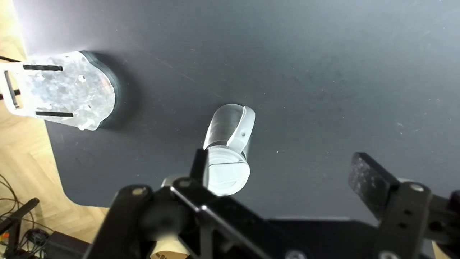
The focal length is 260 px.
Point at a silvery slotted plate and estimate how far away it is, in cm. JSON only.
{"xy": [66, 87], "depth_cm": 62.2}
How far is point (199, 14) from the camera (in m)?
0.56
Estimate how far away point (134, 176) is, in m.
0.73
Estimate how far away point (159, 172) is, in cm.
71.8
